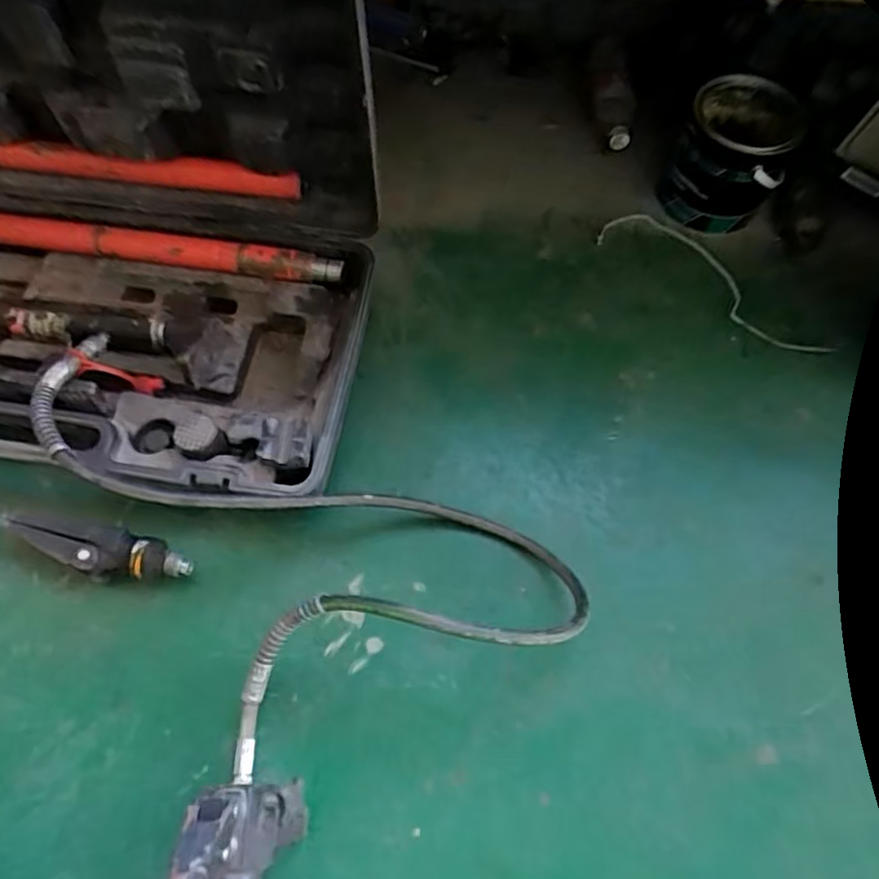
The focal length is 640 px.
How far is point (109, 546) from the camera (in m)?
0.702
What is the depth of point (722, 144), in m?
0.856
